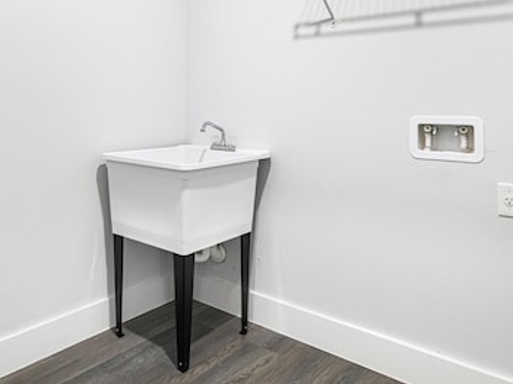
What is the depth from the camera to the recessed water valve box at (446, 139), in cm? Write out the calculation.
Edge pixels: (408, 139), (484, 139)
True size parallel to the image plane ≈ 26.9 cm
Size in the image = 484 - 408 = 76 px
Focal length ≈ 470 px
Distance = focal length · true size / size in the image = 470 · 26.9 / 76 = 166.4 cm
